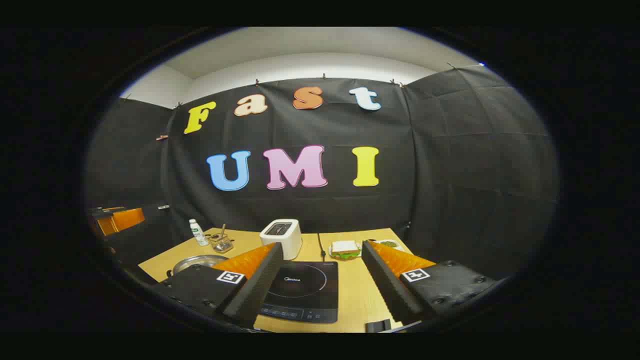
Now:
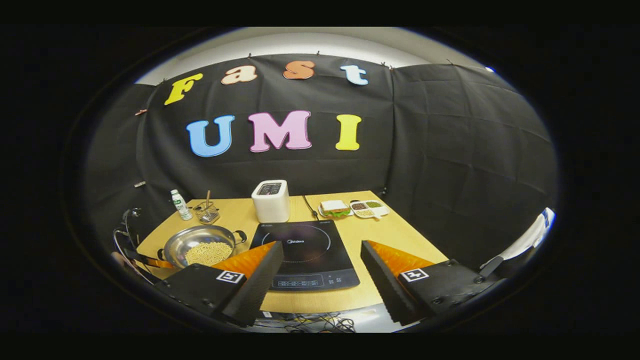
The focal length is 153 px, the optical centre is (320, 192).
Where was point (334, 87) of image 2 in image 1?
[346, 116]
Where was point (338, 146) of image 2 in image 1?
[355, 182]
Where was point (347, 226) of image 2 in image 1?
[352, 267]
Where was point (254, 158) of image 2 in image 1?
[271, 195]
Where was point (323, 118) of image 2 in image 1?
[338, 153]
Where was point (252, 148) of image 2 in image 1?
[268, 185]
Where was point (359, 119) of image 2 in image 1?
[376, 150]
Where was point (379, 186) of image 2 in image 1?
[404, 220]
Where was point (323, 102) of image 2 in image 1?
[336, 134]
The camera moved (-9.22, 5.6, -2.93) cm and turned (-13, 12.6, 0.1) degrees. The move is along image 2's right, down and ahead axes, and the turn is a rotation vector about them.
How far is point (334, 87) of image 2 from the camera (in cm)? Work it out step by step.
Same point in image 1: (346, 116)
Lens distortion: too large to triangulate
Depth by eye ≈ 69.8 cm
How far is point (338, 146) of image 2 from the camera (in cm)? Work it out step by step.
Same point in image 1: (355, 182)
Lens distortion: too large to triangulate
Depth by eye ≈ 88.7 cm
